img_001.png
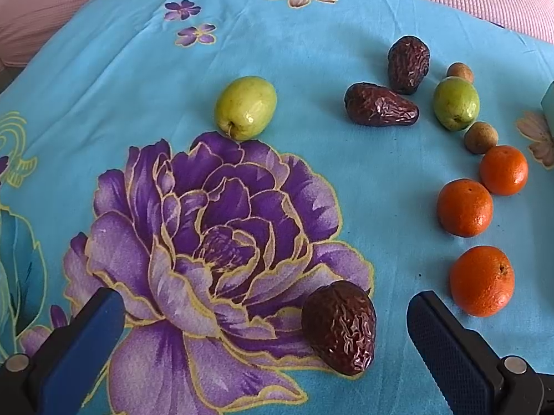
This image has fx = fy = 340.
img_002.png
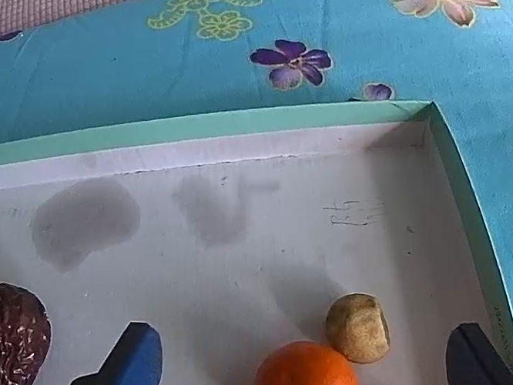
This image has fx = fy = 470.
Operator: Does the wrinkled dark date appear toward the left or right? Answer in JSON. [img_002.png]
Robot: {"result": "left"}
